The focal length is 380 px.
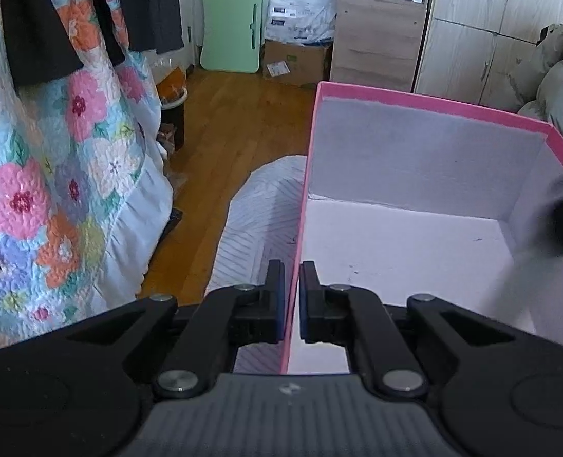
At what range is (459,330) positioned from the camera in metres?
0.081

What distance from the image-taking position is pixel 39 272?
26.64 inches

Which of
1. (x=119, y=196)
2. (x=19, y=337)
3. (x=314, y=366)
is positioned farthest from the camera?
(x=119, y=196)

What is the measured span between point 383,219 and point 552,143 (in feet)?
0.536

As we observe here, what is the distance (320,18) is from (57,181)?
163.6 cm

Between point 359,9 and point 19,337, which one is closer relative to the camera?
point 19,337

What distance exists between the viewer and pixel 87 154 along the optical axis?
2.839 feet

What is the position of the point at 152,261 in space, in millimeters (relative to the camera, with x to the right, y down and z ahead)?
(-413, 113, 1193)

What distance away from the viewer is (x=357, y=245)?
30.5 cm

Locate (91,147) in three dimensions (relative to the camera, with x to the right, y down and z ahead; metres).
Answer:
(-0.480, -0.194, 0.872)

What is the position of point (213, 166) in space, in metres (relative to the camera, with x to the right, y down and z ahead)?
(-0.281, -0.256, 1.566)

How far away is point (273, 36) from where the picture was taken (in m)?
1.918

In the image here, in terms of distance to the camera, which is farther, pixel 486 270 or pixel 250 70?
pixel 250 70

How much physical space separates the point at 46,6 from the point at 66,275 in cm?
56.7

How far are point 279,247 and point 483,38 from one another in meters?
1.885

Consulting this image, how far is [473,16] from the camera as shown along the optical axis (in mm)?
1497

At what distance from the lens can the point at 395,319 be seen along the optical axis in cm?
9.1

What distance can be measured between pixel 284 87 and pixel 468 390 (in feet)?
7.260

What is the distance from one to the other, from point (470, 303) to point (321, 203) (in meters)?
0.153

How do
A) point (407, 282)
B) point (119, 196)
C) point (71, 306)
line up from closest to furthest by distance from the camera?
1. point (407, 282)
2. point (71, 306)
3. point (119, 196)

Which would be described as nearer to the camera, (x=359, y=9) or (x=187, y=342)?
(x=187, y=342)

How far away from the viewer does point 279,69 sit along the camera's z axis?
2071mm

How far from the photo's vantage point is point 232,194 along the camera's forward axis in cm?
145.2
